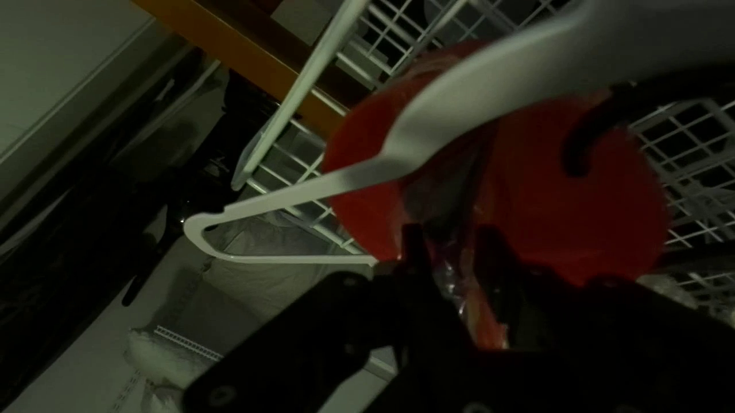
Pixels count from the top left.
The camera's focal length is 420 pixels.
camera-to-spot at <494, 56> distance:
9.5 centimeters.
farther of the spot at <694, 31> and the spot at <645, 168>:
The spot at <645, 168>.
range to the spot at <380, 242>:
18.8 centimeters.
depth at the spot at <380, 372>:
132.4 centimeters.
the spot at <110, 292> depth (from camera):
155.3 centimeters.
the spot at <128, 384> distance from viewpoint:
153.2 centimeters.
